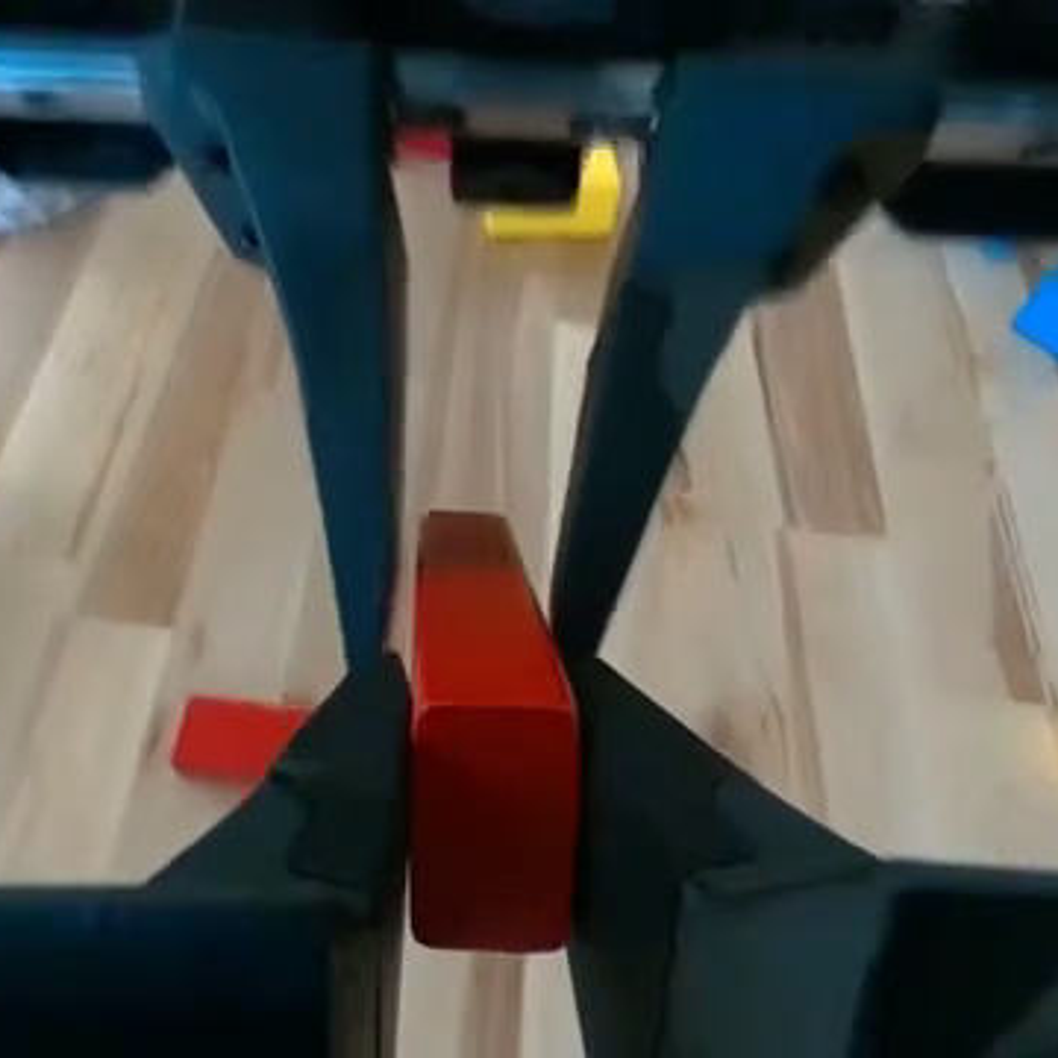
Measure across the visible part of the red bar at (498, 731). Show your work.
Real size ≈ 1.4 cm
Edges: (412, 730), (573, 733)
Size in pixels = sqrt((573 - 412)^2 + (733 - 730)^2) = 161 px
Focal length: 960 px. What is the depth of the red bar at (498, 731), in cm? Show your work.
Depth = focal length * real size / size in pixels = 960 * 1.4 / 161 = 8.3 cm
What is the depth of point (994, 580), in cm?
35.5
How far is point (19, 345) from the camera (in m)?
0.43
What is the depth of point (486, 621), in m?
0.10
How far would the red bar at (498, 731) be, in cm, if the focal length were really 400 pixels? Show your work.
Depth = focal length * real size / size in pixels = 400 * 1.4 / 161 = 3.5 cm
